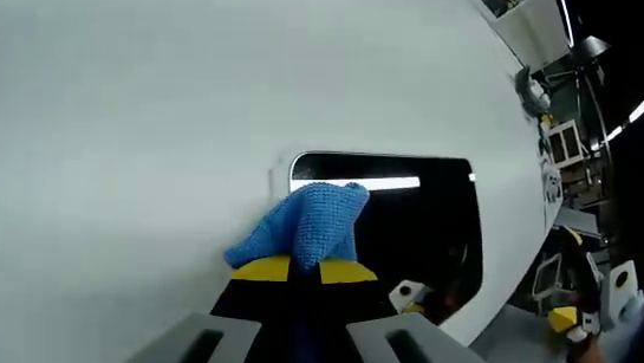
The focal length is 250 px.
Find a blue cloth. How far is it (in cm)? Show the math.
Location: (307, 228)
Opposite edges: (295, 260), (297, 189)
Size in the image = √((297 − 295)² + (260 − 189)²) = 71 px
Physical size ≈ 3.5 cm
Distance from the camera = focal length × physical size ÷ size in the image = 250 × 3.5 ÷ 71 = 12.3 cm
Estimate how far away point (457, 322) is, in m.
0.184
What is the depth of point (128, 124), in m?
0.118
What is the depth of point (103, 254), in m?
0.094
